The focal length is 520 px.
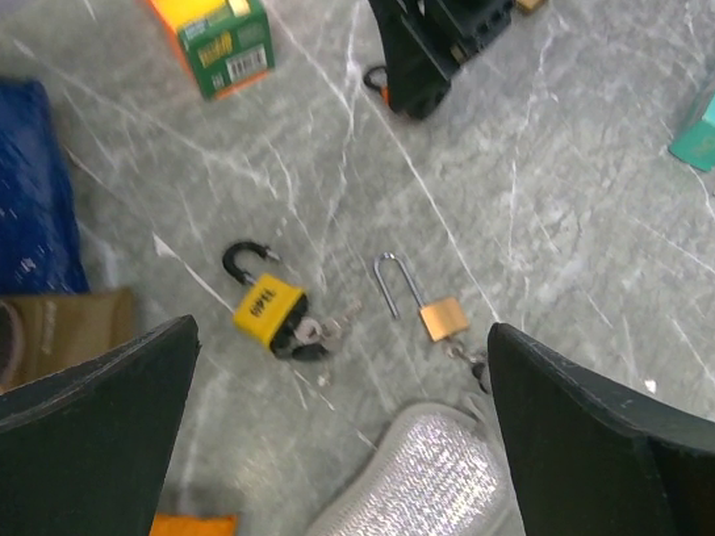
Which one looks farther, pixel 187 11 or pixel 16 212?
pixel 187 11

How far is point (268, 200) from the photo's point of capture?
0.421 m

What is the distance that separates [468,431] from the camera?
34.9 centimetres

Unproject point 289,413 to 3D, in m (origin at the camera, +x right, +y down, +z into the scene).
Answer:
(-0.048, 0.102, 0.362)

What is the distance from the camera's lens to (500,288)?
0.401 m

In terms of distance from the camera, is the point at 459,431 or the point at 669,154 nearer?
the point at 459,431

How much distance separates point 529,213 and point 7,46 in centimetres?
48.5

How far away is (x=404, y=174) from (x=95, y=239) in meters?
0.253

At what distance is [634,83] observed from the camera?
0.479 metres

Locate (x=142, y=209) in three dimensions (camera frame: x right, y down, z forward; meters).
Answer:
(-0.172, -0.047, 0.413)

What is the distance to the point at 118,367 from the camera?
10.4 cm

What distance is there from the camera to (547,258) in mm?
412

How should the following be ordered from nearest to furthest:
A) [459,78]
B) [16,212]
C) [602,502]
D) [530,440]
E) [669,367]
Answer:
[602,502] < [530,440] < [16,212] < [669,367] < [459,78]

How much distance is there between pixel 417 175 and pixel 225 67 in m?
0.184

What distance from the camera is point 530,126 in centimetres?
45.7

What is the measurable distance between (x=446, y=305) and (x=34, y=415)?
32.5 centimetres

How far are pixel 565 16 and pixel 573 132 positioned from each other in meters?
0.138

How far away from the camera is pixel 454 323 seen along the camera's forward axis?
377mm

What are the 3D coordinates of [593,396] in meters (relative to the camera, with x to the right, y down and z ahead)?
(0.042, 0.023, 0.090)

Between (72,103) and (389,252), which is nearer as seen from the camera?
(389,252)

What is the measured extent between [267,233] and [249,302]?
71mm

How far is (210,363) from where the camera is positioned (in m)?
0.373

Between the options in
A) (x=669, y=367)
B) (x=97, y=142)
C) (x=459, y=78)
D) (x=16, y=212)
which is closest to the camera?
(x=16, y=212)
